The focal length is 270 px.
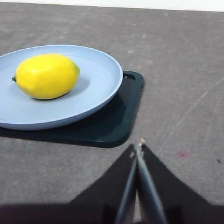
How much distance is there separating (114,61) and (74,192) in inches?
7.86

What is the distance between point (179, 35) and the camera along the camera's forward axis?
1.831ft

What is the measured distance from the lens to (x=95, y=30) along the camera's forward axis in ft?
1.951

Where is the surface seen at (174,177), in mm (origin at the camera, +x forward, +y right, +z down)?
(96, 22, 23)

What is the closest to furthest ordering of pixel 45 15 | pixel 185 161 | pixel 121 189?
pixel 121 189 → pixel 185 161 → pixel 45 15

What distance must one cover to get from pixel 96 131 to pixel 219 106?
0.165 meters

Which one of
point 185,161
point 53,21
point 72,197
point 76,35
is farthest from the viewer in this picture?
point 53,21

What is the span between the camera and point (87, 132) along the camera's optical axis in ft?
1.033

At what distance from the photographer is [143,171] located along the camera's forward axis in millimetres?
105

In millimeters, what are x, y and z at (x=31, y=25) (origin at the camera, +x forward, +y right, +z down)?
(625, -178, -192)

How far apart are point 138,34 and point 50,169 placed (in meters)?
0.381

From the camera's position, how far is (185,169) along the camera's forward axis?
0.888ft

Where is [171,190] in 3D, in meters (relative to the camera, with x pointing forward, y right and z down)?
(0.086, 0.019, 0.025)

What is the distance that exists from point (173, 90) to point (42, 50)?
0.215 meters

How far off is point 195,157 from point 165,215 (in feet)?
0.731

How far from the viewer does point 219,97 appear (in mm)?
369

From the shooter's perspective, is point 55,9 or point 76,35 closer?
point 76,35

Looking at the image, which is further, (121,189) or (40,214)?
(121,189)

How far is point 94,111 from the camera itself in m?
0.318

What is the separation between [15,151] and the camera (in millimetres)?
306

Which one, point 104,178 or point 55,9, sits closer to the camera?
point 104,178

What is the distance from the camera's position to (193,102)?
1.189 ft

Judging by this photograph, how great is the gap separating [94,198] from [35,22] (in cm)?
62.9
